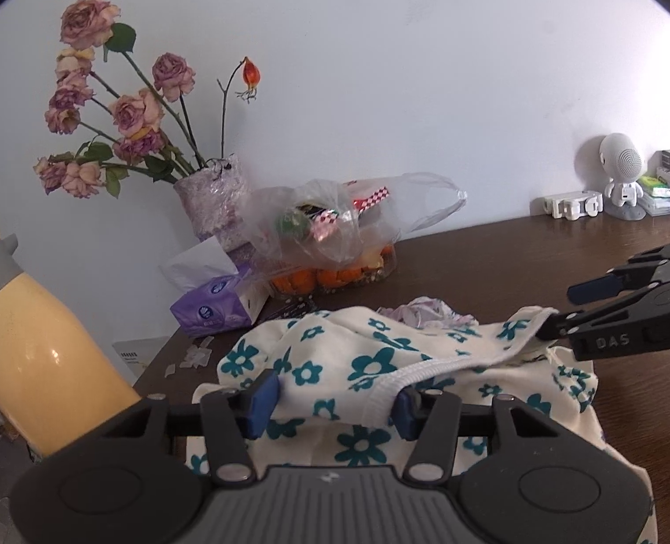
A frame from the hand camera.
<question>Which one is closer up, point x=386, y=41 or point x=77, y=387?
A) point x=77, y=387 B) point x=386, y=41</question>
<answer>A</answer>
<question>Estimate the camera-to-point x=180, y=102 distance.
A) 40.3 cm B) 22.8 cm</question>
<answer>A</answer>
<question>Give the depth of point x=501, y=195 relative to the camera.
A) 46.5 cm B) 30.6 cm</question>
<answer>A</answer>
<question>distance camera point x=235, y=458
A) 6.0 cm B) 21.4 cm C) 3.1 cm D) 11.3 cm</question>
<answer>A</answer>
